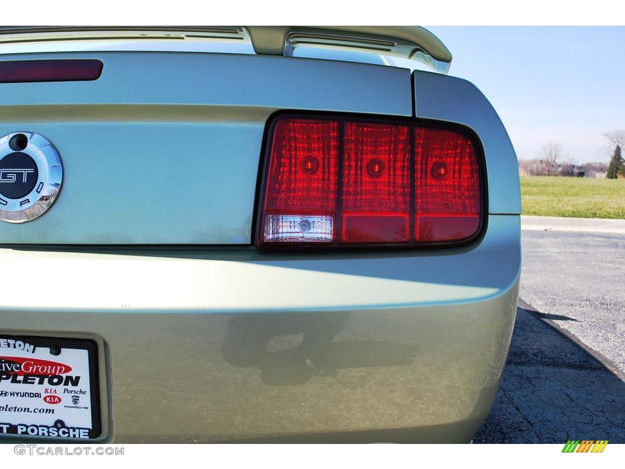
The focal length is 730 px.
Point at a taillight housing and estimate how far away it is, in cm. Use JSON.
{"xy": [368, 184], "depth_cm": 124.9}
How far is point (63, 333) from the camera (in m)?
1.164
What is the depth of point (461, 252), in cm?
124.0
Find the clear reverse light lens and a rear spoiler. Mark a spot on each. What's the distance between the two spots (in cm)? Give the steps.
Clear reverse light lens: at (298, 228), depth ≈ 123.4 cm
Rear spoiler: at (354, 41), depth ≈ 138.6 cm
Difference across the image ≈ 37.1 cm
Depth difference = 138.6 - 123.4 = 15.2 cm
Distance = √(difference across the image² + depth difference²) = √(37.1² + 15.2²) = 40.1 cm
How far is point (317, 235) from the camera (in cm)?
123.3
